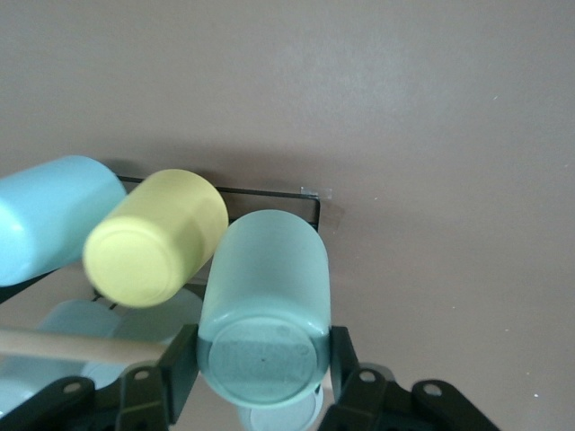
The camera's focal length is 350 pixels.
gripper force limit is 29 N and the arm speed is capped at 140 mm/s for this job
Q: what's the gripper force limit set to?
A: 29 N
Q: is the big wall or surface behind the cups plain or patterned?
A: plain
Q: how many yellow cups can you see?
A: one
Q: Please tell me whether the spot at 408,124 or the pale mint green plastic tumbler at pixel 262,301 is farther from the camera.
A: The spot at 408,124
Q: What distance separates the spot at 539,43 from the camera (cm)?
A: 30cm
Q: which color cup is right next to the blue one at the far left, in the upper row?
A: the yellow one
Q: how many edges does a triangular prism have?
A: a triangular prism has nine edges.
